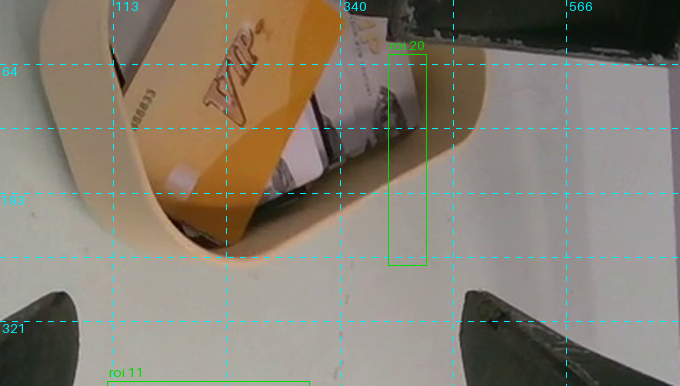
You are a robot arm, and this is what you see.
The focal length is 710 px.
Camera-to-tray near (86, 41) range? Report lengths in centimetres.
17.5

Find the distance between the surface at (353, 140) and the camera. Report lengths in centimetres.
28.8

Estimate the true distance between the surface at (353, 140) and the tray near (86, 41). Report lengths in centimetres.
13.4

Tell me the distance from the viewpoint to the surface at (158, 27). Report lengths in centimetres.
20.5

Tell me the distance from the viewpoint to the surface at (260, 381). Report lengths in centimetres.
26.6

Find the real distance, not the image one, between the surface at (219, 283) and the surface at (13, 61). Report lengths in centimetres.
10.3

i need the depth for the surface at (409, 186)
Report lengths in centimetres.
34.3

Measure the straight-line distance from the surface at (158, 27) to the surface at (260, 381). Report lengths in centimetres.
13.7

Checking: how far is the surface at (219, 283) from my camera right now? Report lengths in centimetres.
25.1

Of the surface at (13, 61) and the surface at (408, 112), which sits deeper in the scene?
surface at (408, 112)

